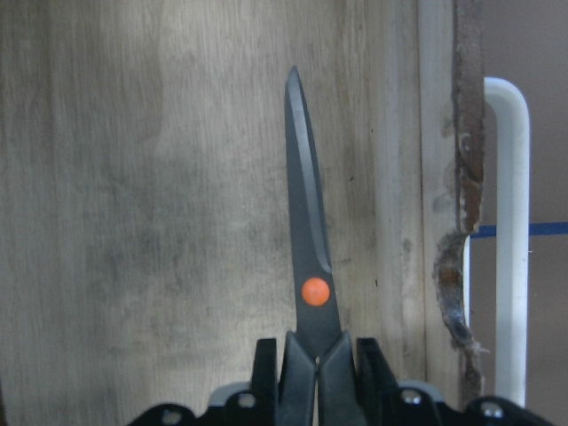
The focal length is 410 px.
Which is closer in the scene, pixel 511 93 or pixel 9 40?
pixel 511 93

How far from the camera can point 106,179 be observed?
7.82 inches

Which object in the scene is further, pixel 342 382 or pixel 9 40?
pixel 9 40

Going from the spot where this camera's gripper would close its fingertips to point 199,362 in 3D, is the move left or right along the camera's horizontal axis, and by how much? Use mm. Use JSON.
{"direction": "left", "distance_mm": 56}

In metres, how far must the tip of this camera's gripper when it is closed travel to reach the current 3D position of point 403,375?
0.05

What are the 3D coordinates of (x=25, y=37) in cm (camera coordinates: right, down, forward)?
(-12.1, -8.3, 19.1)

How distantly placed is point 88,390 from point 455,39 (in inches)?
8.87

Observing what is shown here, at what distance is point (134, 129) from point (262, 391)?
0.454 ft

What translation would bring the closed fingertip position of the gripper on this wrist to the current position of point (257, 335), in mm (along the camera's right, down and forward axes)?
(-26, 4, 50)

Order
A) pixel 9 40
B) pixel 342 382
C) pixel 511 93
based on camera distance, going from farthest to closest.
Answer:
1. pixel 9 40
2. pixel 511 93
3. pixel 342 382

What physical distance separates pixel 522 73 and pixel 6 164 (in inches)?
13.74

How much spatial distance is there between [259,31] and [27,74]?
0.364 feet

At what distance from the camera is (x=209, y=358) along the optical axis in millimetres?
209

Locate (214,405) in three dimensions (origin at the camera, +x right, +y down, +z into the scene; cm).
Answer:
(-2.0, 5.3, 11.5)

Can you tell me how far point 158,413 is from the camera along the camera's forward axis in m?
0.10

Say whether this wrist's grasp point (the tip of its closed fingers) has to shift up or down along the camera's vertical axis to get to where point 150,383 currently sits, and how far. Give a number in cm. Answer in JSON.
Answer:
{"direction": "down", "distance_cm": 2.8}

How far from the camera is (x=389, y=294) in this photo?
0.19 meters

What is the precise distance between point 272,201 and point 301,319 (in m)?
0.07

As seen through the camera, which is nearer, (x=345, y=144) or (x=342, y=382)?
(x=342, y=382)

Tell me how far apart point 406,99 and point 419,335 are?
0.10 metres

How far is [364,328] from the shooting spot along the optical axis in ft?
0.70

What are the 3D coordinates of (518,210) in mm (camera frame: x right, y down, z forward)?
(100, -2, 176)

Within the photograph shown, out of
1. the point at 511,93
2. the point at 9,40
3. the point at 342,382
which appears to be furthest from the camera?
the point at 9,40

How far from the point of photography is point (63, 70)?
193mm

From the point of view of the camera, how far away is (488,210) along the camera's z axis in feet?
1.07

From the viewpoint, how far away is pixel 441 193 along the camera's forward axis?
154 mm

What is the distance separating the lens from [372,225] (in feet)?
0.69
